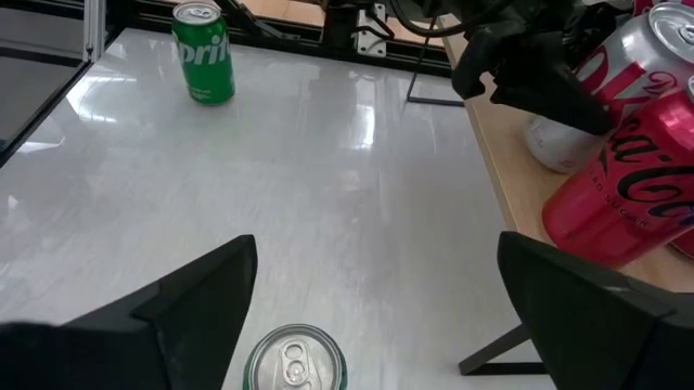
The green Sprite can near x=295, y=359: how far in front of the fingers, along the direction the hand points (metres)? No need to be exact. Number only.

0.07

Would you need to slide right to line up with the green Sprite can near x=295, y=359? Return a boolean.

False

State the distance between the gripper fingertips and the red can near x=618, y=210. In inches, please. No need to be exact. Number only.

7

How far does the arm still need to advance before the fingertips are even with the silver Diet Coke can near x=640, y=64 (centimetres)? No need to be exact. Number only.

14

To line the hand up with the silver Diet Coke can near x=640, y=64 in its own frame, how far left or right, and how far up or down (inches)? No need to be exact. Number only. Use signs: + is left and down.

-7, -2

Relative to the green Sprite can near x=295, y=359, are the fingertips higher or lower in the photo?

Higher

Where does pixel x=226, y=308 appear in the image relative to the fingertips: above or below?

Below

